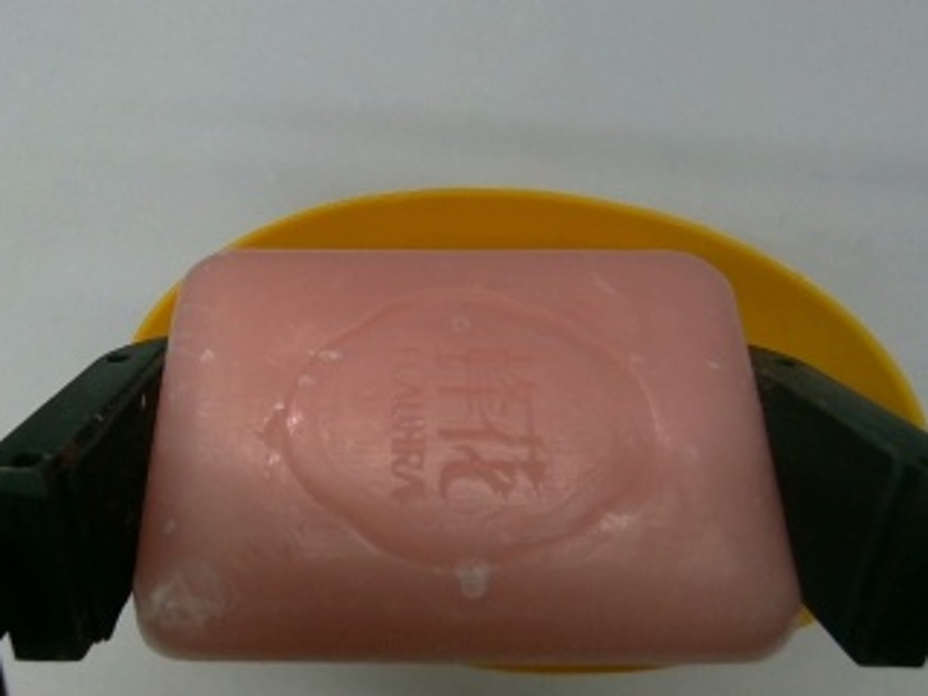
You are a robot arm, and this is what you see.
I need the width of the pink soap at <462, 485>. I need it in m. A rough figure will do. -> Best guess: 0.05 meters.
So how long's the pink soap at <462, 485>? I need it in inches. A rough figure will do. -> Probably 3 inches.
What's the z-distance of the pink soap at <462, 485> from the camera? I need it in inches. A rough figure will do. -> Close to 3 inches.
